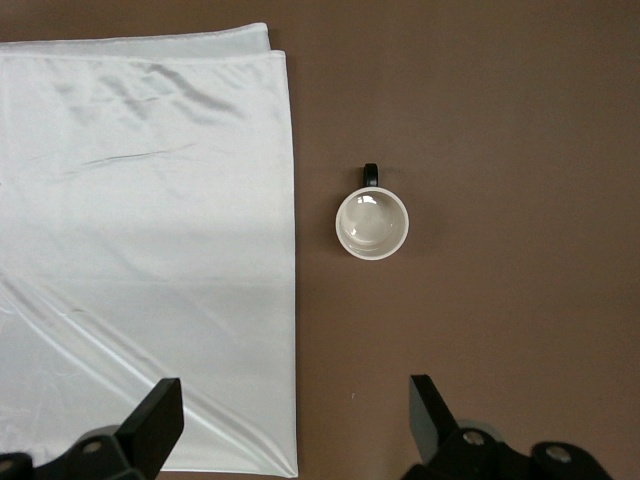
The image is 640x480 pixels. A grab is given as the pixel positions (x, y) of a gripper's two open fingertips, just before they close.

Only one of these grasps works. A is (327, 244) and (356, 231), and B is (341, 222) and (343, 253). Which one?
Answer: A

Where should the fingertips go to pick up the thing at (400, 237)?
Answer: [[373, 238], [376, 269]]

